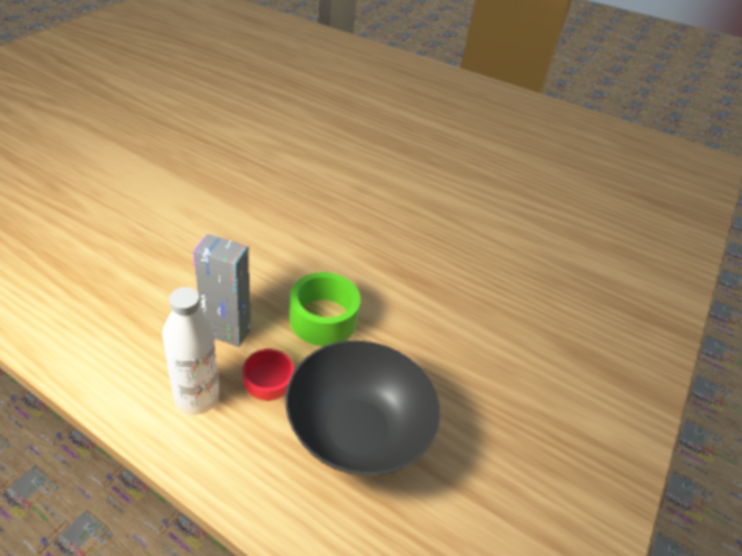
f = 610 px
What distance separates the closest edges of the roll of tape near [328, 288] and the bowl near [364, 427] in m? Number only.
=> 0.04
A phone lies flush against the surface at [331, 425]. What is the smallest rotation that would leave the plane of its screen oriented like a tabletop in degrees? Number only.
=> 3
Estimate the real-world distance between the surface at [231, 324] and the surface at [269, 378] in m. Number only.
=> 0.09
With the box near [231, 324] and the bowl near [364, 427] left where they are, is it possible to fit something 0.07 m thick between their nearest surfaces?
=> Yes
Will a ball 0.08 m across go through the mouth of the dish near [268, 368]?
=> No
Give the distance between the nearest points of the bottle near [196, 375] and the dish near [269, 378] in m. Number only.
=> 0.03
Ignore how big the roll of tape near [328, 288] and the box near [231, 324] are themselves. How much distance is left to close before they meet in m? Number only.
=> 0.05
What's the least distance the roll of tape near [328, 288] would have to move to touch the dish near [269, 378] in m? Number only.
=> 0.05
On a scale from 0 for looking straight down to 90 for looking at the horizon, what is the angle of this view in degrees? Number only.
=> 46
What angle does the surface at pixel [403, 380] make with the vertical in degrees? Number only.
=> 33
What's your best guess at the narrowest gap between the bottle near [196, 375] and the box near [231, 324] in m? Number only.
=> 0.06
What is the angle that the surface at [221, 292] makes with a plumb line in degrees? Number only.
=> 0
